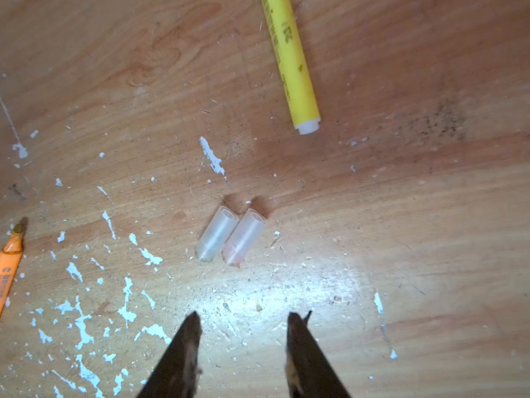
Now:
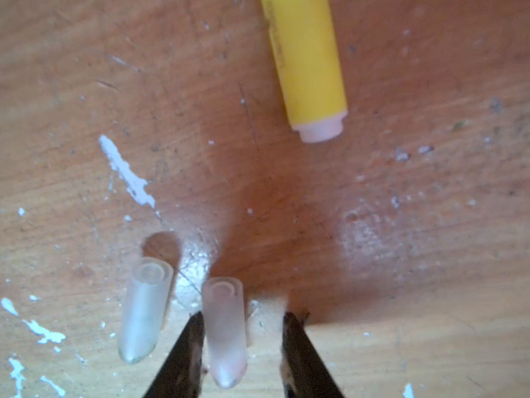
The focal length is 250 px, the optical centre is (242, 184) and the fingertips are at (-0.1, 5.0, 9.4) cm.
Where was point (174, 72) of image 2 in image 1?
[239, 105]
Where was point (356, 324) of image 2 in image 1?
[338, 247]
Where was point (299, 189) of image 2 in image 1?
[301, 162]
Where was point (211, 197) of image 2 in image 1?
[254, 168]
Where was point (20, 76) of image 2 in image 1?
[166, 109]
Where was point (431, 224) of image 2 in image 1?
[374, 180]
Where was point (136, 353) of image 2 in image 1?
[207, 256]
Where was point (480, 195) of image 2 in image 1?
[398, 163]
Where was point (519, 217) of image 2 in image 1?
[422, 175]
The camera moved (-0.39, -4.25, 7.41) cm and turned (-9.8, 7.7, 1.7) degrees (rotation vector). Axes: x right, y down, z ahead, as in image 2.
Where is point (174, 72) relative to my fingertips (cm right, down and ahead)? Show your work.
In image 1: (239, 105)
Lens distortion: small
Corrected for the turn = (239, 105) rotated by (9.8, -7.7, -1.7) degrees = (200, 54)
Disparity in x = 200 − 174 = 26 px
Pixels from centre = 200 − 242 = -42 px
Depth = (focal length × move right − pixels from centre × move ahead) / disparity = (250 × (-0.39) − (-42) × 7.41) / 26 = (-97.5 − (-311.22)) / 26 = 213.72 / 26 = 8.2 cm
Right of the camera ≈ -2.3 cm
Down from the camera ≈ -3.4 cm
From the fingertips = (right, down, depth) − fingertips = (-2.3, -3.4, 8.2) − (-0.1, 5.0, 9.4) = (-2.2, -8.4, -1.2) cm
Would closing now pinch that exact spot? no
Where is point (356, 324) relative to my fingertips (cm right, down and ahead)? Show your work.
In image 1: (338, 247)
Lens distortion: small
Corrected for the turn = (338, 247) rotated by (9.8, -7.7, -1.7) degrees = (300, 199)
Disparity in y = 199 − 324 = -125 px
Pixels from centre = 199 − 184 = 15 px
Depth = (focal length × move down − pixels from centre × move ahead) / disparity = (250 × (-4.25) − 15 × 7.41) / (-125) = (-1062.5 − 111.15) / (-125) = -1173.65 / (-125) = 9.4 cm
Right of the camera ≈ 4.3 cm
Down from the camera ≈ 4.9 cm
From the fingertips = (right, down, depth) − fingertips = (4.3, 4.9, 9.4) − (-0.1, 5.0, 9.4) = (4.4, -0.1, 0.0) cm
Would closing now pinch that exact spot? maybe
